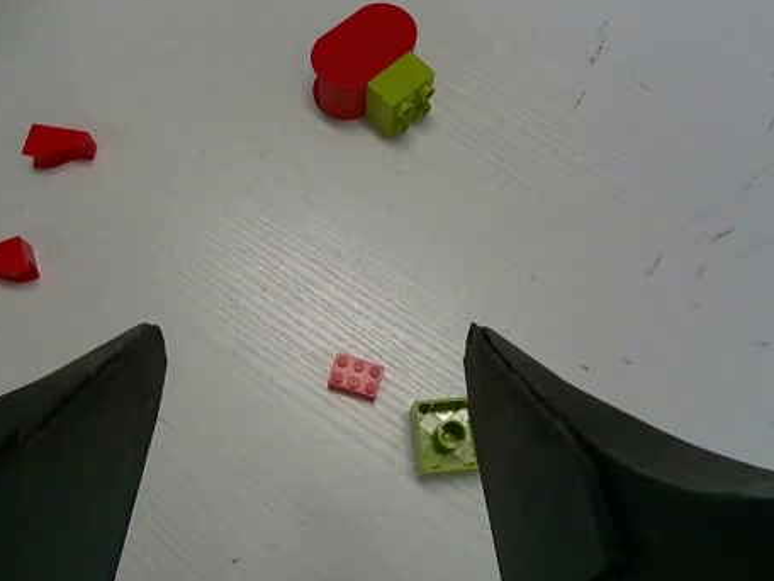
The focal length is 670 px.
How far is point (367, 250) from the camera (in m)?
0.349
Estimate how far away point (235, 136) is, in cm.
37.1
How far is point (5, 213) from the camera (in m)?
0.355
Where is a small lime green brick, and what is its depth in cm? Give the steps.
Location: (399, 95)
Opposite edges: (370, 120), (431, 71)
Size in the image = √((431 − 370)² + (120 − 71)²) = 78 px
Actual size ≈ 4.1 cm
Distance from the camera = focal length × actual size ÷ size in the image = 670 × 4.1 ÷ 78 = 35.2 cm
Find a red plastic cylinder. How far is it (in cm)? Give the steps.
Location: (353, 53)
Opposite edges: (318, 106), (394, 6)
Size in the image = √((394 − 318)² + (106 − 6)²) = 126 px
Actual size ≈ 6.8 cm
Distance from the camera = focal length × actual size ÷ size in the image = 670 × 6.8 ÷ 126 = 36.2 cm
